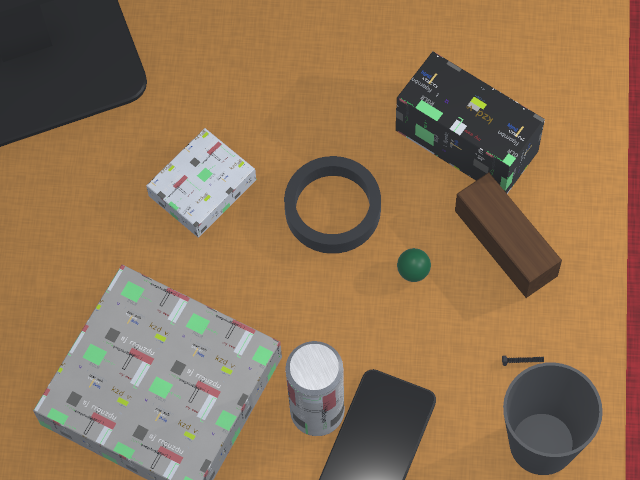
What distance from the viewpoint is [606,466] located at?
5.941ft

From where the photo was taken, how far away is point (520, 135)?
6.124 feet

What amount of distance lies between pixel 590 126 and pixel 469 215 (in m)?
0.18

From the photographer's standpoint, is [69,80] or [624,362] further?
[69,80]

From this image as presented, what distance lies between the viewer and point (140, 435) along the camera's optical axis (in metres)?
1.78

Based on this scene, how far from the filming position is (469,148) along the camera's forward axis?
73.90 inches

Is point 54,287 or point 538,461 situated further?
point 54,287

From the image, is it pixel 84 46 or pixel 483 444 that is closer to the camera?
pixel 483 444

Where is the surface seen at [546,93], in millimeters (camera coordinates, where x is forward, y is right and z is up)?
(1970, 239, 154)

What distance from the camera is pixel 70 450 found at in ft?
6.00

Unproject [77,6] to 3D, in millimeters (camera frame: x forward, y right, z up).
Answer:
(2011, -261, 251)

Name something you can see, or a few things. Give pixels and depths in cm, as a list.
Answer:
- box (201,182): 190.7 cm

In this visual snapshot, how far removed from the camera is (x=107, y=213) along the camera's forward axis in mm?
1926

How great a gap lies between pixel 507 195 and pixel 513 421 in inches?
9.15

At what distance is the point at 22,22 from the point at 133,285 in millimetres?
309

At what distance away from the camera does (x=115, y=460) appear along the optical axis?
1.81 metres

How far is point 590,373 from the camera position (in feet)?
6.06

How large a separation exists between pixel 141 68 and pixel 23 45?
12.6 centimetres
